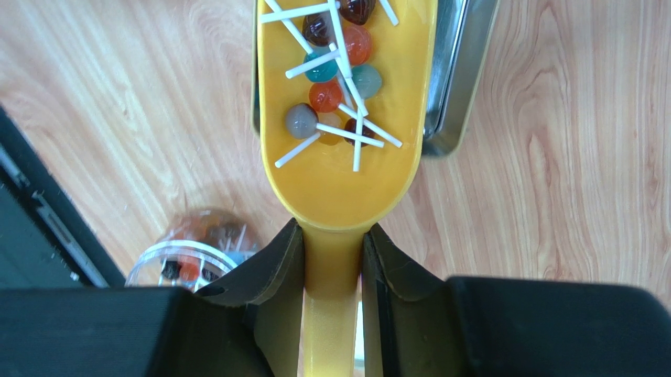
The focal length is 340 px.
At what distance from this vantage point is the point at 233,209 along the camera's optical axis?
273 mm

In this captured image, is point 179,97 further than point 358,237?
Yes

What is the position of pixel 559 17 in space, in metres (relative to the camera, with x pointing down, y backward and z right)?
(-0.111, -0.218, 0.149)

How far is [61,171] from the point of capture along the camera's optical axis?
260 mm

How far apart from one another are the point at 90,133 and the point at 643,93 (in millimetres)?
400

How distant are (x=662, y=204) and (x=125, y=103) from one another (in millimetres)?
422

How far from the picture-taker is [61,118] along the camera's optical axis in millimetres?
244

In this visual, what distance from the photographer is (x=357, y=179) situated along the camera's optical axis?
0.396ft

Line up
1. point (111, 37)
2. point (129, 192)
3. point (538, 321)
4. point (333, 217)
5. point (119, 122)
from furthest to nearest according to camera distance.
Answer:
point (129, 192) → point (119, 122) → point (111, 37) → point (333, 217) → point (538, 321)

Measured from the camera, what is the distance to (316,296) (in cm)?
12.7

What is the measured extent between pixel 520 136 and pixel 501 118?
0.022 m

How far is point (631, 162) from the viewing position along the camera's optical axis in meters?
0.257

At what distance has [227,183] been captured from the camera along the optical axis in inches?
10.38

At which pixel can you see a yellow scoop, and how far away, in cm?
(346, 173), 12.2 cm

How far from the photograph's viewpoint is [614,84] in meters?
0.234

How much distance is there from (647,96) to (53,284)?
50.1 centimetres

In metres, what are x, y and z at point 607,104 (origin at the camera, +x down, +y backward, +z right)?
(-0.060, -0.240, 0.198)

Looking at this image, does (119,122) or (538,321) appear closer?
(538,321)
